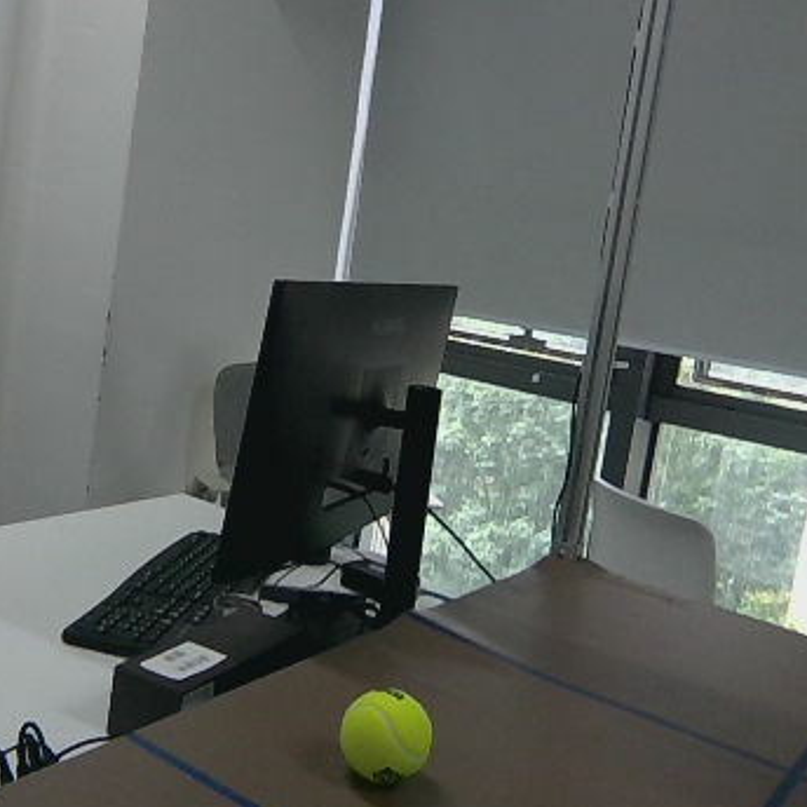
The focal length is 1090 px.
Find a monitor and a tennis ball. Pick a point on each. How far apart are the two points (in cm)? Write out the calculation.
Monitor: at (343, 404), depth ≈ 124.7 cm
Tennis ball: at (385, 723), depth ≈ 79.8 cm
Difference across the image ≈ 20.9 cm
Depth difference = 124.7 - 79.8 = 44.9 cm
Total distance = sqrt(difference across the image^2 + depth difference^2) = sqrt(20.9^2 + 44.9^2) = 49.5 cm
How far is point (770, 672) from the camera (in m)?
1.153
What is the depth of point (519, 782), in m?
0.848
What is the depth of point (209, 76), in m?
2.580
